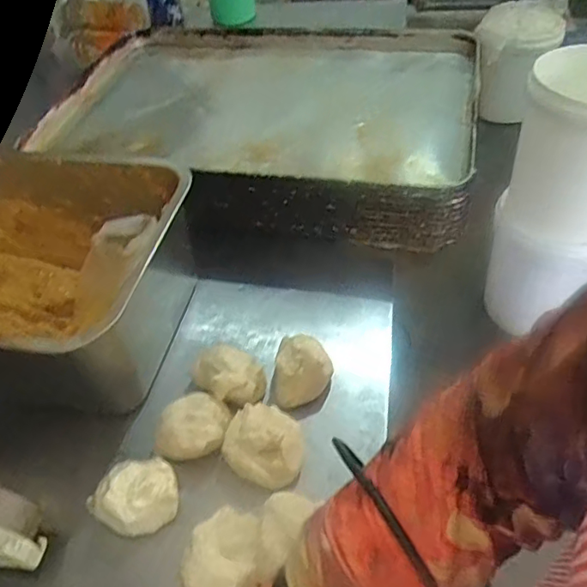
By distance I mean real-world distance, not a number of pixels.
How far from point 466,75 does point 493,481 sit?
0.693 m

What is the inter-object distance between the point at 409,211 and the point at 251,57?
0.455m

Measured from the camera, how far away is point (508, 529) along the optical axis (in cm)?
25.8

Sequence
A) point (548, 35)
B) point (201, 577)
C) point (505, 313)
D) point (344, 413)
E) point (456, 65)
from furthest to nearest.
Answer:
point (548, 35)
point (505, 313)
point (456, 65)
point (344, 413)
point (201, 577)

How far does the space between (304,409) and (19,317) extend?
1.032ft

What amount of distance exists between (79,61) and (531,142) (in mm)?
1011

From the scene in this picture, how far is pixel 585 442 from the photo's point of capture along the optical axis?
216 millimetres

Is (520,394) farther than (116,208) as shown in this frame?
No

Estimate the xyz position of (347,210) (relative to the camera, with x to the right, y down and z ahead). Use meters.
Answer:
(0.063, -0.098, 0.638)

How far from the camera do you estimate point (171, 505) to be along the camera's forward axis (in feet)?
1.516

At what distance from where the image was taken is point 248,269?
29.29 inches

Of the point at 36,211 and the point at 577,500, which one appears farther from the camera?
the point at 36,211

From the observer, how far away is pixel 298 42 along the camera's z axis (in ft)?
2.945

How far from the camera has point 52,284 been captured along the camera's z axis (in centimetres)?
60.5

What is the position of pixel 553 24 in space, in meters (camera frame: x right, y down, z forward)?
(0.998, -1.034, 2.077)

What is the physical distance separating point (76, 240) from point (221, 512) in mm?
390

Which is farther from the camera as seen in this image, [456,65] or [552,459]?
[456,65]

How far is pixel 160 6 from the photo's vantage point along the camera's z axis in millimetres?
1075

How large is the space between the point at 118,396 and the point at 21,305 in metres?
0.146

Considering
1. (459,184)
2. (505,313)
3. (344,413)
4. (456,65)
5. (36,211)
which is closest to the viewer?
(344,413)

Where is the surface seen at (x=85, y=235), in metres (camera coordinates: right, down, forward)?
(-0.258, -0.072, 0.669)

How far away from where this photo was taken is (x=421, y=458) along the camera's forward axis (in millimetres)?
268

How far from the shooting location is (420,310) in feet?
5.434
